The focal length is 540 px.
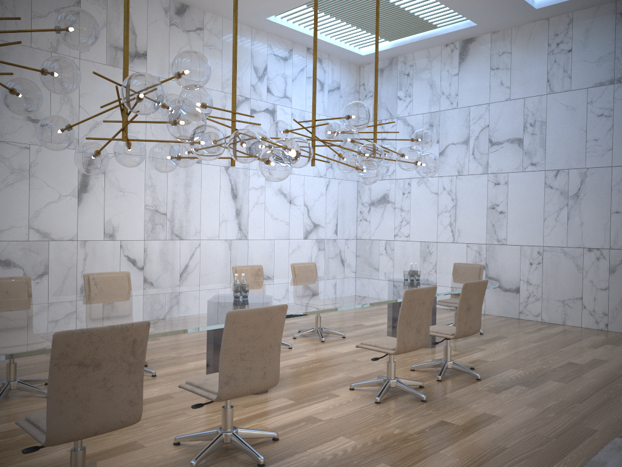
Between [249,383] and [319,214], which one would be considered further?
[319,214]

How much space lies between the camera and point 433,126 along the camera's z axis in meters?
10.4

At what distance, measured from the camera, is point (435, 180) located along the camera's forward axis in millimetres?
10337

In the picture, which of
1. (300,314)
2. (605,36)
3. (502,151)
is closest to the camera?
(300,314)

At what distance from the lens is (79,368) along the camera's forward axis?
8.62 ft

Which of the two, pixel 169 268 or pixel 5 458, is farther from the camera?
pixel 169 268

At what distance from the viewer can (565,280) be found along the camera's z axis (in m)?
8.65

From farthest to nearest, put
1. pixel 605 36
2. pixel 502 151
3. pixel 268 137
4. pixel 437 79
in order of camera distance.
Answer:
1. pixel 437 79
2. pixel 502 151
3. pixel 605 36
4. pixel 268 137

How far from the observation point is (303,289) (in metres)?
5.77

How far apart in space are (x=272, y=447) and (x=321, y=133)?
11.7 ft

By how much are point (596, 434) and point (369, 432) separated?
66.7 inches

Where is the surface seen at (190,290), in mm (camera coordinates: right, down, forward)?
(-1227, 578, 5480)

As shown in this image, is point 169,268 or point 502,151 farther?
point 502,151

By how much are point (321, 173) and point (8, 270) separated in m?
5.97

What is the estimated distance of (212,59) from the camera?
8.95m

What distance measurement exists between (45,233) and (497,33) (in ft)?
26.3

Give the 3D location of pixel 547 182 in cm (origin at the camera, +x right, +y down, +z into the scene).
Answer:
(389, -84, 885)

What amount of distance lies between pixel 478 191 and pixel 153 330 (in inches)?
299

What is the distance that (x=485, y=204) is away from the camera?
31.6 feet

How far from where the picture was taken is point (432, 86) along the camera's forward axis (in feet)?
34.1

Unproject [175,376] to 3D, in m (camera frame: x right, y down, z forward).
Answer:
(-1.34, 1.41, 5.34)

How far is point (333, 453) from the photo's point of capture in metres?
3.59

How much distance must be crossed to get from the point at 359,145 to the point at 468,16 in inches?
141
